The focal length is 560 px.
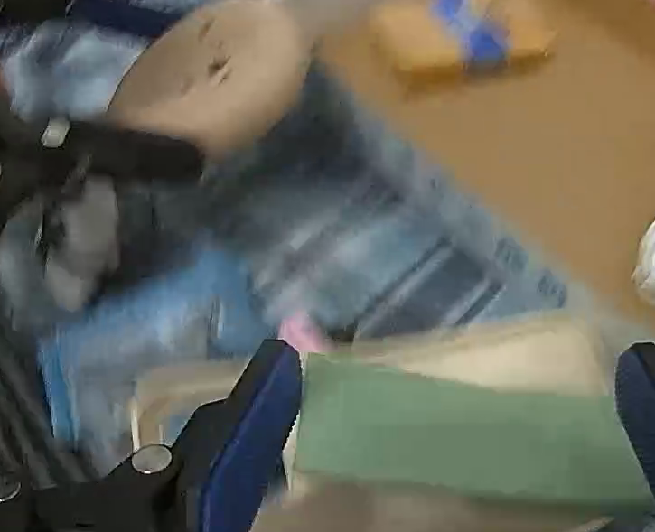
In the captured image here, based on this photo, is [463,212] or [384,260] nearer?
[463,212]

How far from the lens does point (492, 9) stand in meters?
0.272

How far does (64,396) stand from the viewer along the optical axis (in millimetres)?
170

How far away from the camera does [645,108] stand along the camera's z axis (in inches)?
9.64

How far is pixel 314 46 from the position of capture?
29.1 cm

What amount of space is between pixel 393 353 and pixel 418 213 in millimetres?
78

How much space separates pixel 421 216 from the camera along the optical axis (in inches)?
8.89

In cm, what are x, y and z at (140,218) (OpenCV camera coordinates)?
(-8.5, -1.9, 24.2)

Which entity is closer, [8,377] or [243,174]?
[8,377]

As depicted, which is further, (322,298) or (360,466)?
(322,298)

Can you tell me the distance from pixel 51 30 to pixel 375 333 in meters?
0.317

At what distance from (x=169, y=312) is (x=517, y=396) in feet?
0.356

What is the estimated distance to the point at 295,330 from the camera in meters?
0.178

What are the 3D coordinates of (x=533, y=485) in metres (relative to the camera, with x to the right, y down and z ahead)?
(0.054, 0.063, 0.140)

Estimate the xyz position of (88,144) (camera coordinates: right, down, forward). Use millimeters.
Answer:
(-72, -33, 151)

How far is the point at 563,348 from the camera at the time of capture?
0.165 meters

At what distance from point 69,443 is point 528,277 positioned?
16.9cm

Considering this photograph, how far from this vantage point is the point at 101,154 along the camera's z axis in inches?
6.02

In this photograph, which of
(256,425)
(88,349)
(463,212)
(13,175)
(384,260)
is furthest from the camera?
(384,260)

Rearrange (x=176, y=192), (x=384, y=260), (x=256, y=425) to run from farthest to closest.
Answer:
(x=176, y=192) → (x=384, y=260) → (x=256, y=425)

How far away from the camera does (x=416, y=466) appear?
148 millimetres

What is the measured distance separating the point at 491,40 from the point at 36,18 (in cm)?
21.7
